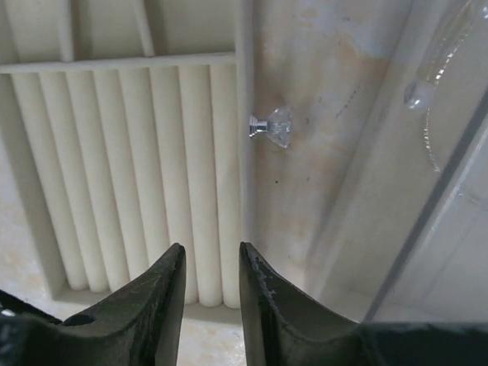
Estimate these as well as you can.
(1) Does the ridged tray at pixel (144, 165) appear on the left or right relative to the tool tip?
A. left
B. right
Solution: A
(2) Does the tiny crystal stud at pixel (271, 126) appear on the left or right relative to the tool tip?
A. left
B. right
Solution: B
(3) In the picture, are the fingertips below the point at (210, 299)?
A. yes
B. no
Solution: B
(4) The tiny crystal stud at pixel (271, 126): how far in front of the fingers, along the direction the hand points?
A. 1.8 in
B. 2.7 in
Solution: B
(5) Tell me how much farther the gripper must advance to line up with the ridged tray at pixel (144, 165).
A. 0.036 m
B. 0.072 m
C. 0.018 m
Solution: B
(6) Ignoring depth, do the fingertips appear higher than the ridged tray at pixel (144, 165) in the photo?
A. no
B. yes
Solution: A
